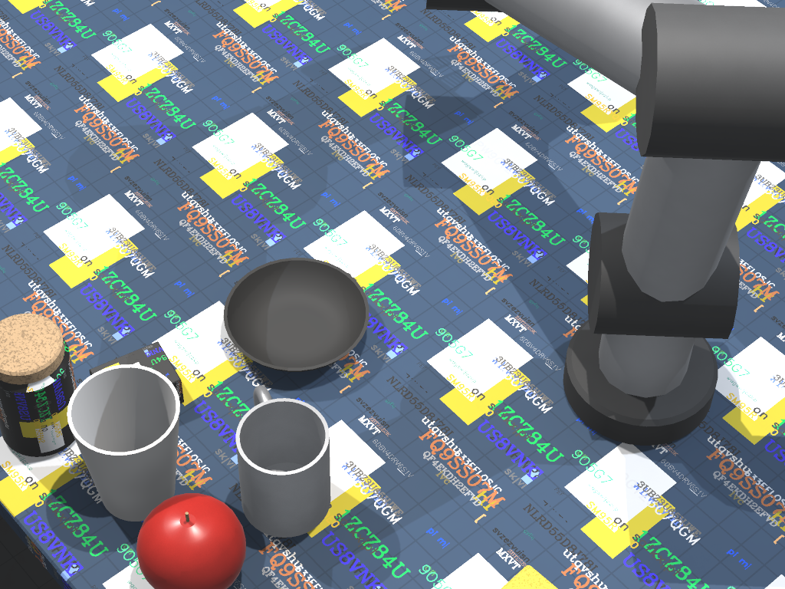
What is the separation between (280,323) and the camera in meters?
1.471

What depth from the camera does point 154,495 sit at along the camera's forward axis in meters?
1.320

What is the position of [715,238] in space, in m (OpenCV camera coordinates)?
(0.228, -0.040, 1.196)

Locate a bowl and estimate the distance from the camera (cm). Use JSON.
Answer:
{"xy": [296, 314], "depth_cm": 147.8}

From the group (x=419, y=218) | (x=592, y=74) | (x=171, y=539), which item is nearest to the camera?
(x=171, y=539)

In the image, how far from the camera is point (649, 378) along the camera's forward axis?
4.490ft

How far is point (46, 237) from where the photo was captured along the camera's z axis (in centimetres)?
153.5

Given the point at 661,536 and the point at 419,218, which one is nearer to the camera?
the point at 661,536

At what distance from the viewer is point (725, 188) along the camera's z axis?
1.121 metres

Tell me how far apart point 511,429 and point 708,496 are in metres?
0.169

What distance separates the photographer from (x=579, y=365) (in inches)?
55.46

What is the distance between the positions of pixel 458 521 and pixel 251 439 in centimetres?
17.7

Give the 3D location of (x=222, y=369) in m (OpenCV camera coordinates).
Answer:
(-0.144, 0.064, 1.444)

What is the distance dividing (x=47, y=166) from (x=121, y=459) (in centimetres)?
43.2

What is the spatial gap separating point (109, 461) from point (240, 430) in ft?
0.336

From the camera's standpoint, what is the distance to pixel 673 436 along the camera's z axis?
54.88 inches

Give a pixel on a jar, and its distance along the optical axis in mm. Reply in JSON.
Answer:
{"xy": [34, 386], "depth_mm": 1310}

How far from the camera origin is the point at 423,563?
4.349 feet

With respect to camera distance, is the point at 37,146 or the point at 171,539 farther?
the point at 37,146
